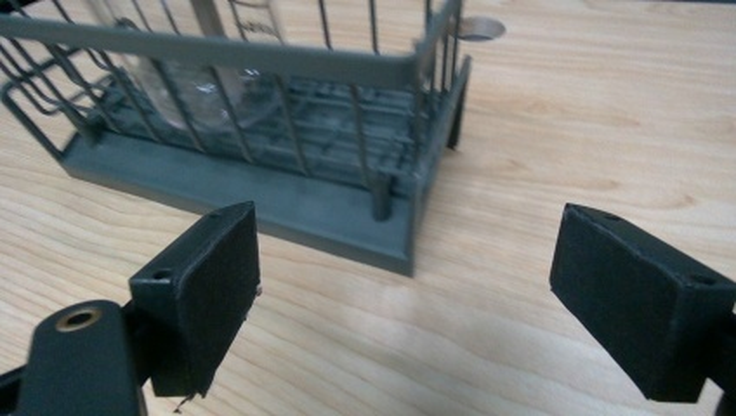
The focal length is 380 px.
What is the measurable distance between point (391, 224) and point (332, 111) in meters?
0.075

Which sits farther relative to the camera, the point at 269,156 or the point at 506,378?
the point at 269,156

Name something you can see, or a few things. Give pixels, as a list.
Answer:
- wires (223, 96)

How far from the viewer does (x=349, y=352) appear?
15.3 cm

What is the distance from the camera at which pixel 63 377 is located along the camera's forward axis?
0.049 m

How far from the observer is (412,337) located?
15.5cm

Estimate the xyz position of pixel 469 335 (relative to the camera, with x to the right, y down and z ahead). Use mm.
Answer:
(42, 52, 154)

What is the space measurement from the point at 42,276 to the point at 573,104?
32.4 centimetres

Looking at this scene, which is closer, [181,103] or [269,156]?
[181,103]

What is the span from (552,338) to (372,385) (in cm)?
7.4

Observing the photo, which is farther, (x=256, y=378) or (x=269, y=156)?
(x=269, y=156)

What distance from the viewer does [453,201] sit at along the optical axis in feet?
0.660

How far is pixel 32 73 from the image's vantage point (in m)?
0.206

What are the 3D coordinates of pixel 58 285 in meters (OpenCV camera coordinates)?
(-0.154, 0.039, 0.187)

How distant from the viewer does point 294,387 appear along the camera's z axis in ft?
0.480

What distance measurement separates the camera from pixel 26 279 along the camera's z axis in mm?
191

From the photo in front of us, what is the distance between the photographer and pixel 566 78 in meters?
0.267

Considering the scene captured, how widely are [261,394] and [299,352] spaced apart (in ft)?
0.067
